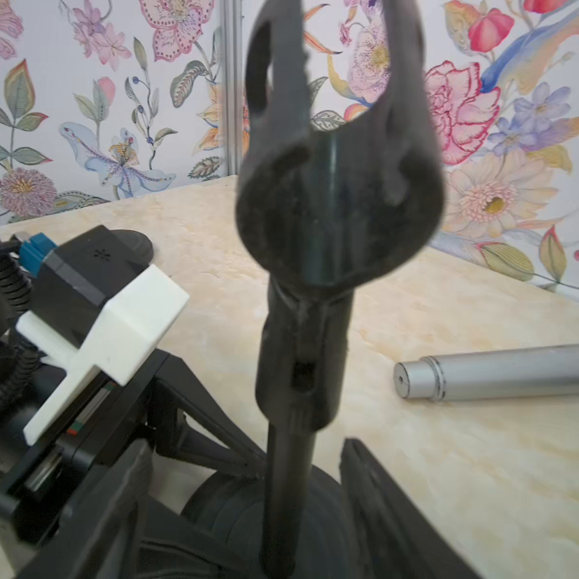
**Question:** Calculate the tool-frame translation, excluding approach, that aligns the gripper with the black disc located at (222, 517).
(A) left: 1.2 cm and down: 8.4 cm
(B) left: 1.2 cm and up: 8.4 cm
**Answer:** A

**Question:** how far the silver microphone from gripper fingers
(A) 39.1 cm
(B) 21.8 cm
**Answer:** B

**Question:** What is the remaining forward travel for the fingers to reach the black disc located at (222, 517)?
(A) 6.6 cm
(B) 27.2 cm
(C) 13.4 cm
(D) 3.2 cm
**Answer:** D

